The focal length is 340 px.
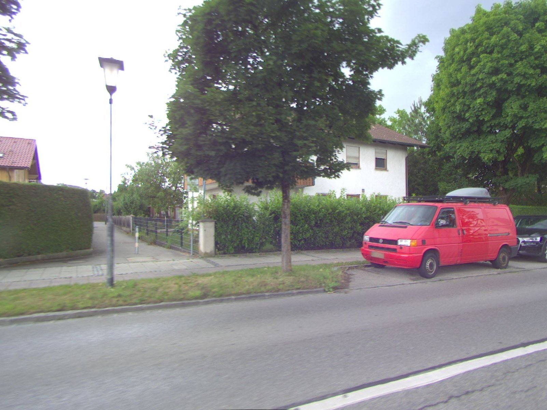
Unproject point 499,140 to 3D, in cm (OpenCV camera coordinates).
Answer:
(1248, -341, 1923)

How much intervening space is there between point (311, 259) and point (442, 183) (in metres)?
17.4

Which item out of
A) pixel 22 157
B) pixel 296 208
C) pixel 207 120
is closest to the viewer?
pixel 207 120

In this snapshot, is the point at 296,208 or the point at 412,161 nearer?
the point at 296,208

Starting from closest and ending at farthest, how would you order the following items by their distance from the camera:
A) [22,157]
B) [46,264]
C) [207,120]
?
[207,120] < [46,264] < [22,157]

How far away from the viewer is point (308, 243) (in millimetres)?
13050

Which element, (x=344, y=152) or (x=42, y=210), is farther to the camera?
(x=344, y=152)

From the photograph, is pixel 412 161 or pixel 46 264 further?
pixel 412 161

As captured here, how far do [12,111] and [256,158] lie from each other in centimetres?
433

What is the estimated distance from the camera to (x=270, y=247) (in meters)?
12.5

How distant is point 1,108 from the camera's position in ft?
17.9

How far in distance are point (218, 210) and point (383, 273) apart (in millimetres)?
5420

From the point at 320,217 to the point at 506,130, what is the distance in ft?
52.7

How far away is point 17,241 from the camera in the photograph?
9.05 m

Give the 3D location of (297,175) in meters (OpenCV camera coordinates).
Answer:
(0.60, -0.72, 8.64)

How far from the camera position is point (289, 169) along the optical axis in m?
7.16

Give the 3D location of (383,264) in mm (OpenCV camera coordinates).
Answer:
(3160, 1667, 9872)

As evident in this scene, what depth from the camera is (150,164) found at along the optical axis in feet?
105

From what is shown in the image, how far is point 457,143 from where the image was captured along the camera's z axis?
2089 cm

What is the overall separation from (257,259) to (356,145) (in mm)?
12876

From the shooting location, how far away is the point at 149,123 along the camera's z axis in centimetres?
719

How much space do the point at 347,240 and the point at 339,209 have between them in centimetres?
161

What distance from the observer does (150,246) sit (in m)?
13.6
